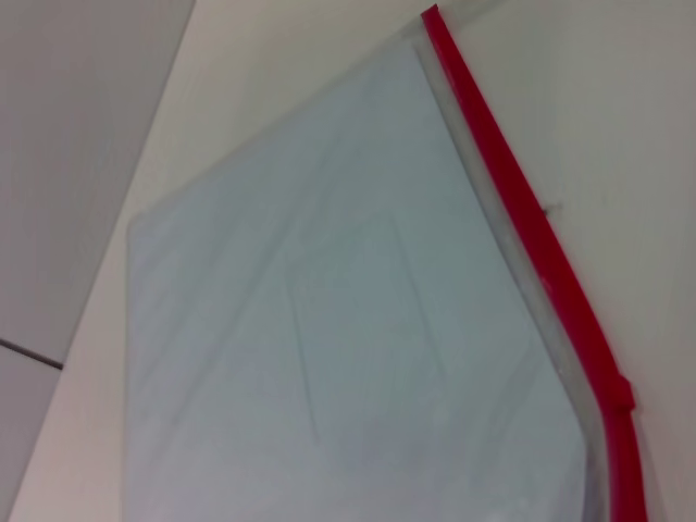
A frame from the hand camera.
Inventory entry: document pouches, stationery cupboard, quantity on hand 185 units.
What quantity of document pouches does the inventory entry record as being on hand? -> The inventory entry records 185 units on hand.
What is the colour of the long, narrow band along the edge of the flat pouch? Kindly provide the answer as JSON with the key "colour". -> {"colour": "red"}
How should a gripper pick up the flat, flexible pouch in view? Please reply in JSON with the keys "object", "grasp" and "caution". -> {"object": "flat flexible pouch", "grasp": "pinch the stiffer edge strip and lift slowly", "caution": "avoid pulling sharply on the thin sheet, which may crease or tear"}
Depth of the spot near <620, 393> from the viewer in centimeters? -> 20.5 cm
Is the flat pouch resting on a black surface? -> No, the surface is pale.
